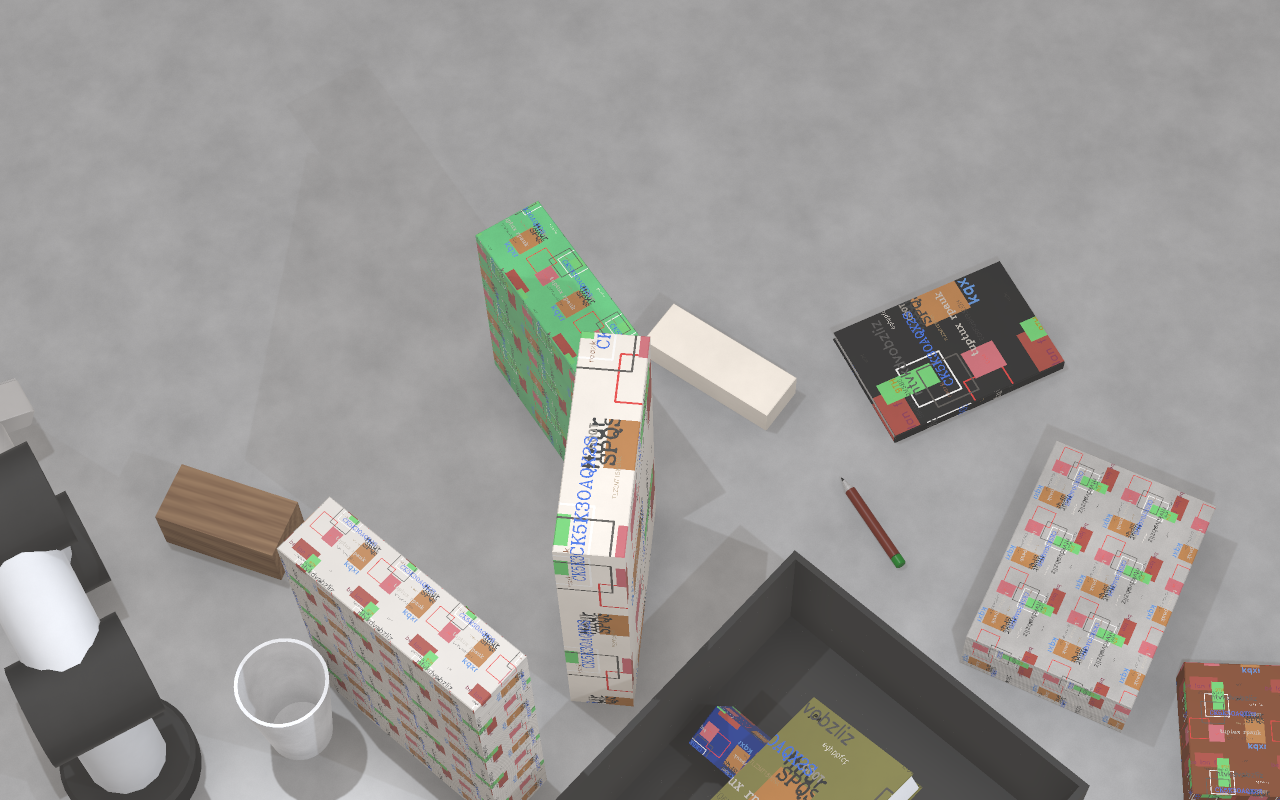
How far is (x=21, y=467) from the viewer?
1.763 meters

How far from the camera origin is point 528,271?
1946 mm

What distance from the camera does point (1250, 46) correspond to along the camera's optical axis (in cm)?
231.0

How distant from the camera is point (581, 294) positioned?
1934 millimetres

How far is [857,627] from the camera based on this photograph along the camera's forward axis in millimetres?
1937

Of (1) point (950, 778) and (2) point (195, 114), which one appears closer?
(1) point (950, 778)

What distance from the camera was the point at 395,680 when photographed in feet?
5.965

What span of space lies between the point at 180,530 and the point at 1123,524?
2.643 feet

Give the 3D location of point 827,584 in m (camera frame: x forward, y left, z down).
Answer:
(1.918, -0.152, 0.149)

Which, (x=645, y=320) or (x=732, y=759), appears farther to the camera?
(x=645, y=320)

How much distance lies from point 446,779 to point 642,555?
0.246 meters

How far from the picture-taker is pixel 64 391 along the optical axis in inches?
84.81

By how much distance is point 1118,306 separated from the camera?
7.134ft

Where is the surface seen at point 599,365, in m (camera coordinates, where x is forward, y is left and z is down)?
(1.808, 0.031, -0.026)

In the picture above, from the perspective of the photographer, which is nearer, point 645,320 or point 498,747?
point 498,747

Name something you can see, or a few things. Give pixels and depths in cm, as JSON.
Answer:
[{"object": "block", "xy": [228, 520], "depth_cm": 203.2}, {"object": "pen", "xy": [873, 525], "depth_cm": 206.4}]

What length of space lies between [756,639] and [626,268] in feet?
1.320

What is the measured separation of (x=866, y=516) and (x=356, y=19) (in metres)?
0.731
